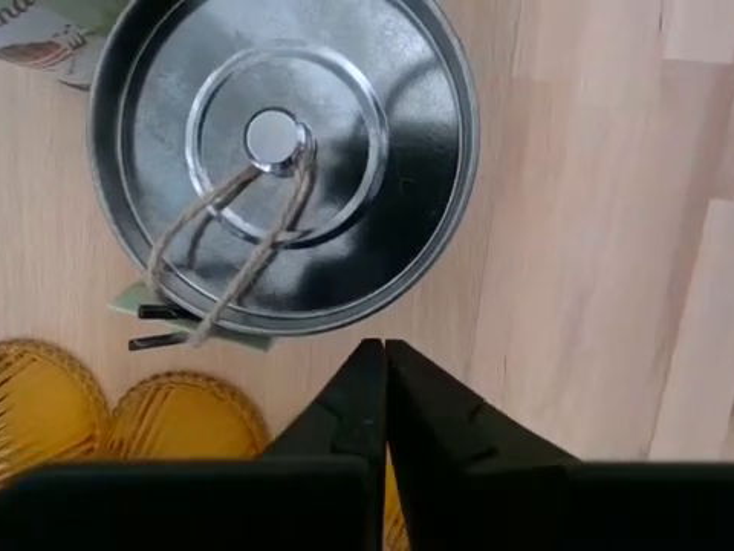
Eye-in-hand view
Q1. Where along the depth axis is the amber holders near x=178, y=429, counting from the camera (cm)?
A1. 19.5 cm

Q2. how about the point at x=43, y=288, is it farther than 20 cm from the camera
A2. Yes

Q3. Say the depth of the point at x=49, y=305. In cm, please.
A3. 34.4 cm

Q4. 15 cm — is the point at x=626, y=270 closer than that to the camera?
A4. No

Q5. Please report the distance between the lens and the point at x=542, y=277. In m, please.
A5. 0.333 m

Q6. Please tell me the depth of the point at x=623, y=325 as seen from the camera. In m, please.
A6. 0.337 m

